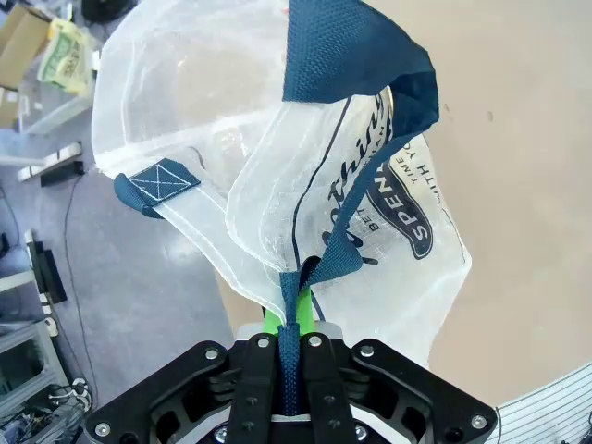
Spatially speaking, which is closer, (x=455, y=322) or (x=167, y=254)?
(x=455, y=322)

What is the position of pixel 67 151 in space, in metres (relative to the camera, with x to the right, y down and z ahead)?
(-1.121, -0.396, 1.421)

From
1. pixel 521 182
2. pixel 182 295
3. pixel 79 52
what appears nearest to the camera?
pixel 521 182

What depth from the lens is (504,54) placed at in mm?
343

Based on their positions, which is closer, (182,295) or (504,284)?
(504,284)

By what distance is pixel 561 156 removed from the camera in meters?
0.346

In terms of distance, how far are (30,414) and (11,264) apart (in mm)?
1010

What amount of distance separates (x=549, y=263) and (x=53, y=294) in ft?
7.196

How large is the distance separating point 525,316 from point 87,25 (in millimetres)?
1970

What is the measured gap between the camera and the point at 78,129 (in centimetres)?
143.3

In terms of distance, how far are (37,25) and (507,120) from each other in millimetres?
1750

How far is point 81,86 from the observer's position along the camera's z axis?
119.1 cm

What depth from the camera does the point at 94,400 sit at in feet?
5.802

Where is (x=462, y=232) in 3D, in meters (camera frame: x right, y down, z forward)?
(0.207, 0.004, 0.364)

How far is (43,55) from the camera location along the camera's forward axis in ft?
3.258

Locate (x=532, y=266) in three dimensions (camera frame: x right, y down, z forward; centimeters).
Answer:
(32.2, 5.0, 36.0)

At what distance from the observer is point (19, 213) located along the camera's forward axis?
5.224 feet

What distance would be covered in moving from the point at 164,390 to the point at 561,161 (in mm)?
507

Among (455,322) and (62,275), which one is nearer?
(455,322)

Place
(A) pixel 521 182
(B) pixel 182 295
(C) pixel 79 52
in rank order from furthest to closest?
(B) pixel 182 295, (C) pixel 79 52, (A) pixel 521 182

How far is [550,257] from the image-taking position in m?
0.357

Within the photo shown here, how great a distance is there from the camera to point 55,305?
1.668 m

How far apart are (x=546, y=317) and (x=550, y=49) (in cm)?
39.4
